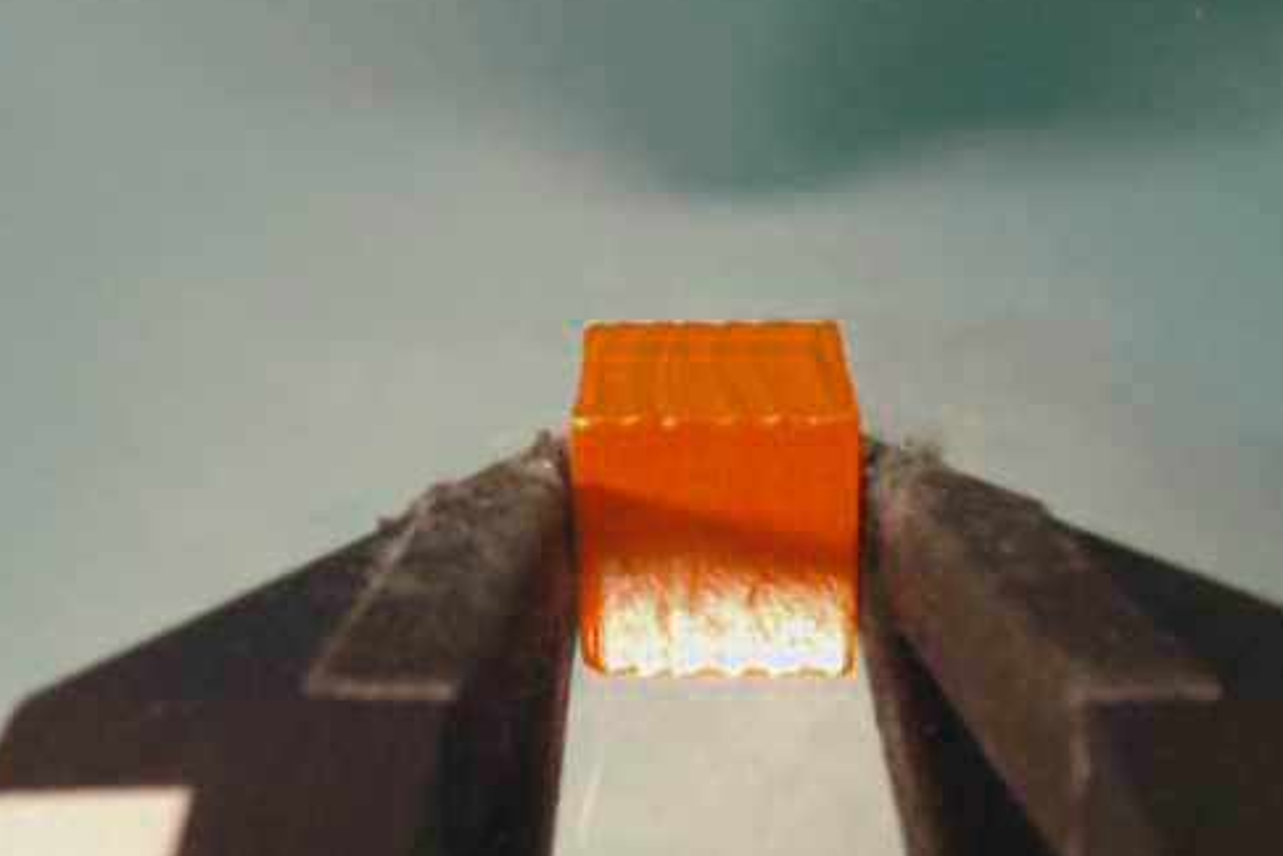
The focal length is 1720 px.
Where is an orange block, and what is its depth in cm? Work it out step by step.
Pixel: (716, 468)
Edge pixels: (715, 323), (715, 675)
Apparent size = 675 - 323 = 352 px
Real size ~ 2.9 cm
Distance = focal length * real size / apparent size = 1720 * 2.9 / 352 = 14.2 cm
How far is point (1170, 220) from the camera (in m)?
0.186
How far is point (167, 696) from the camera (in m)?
0.091
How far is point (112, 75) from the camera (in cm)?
18.4
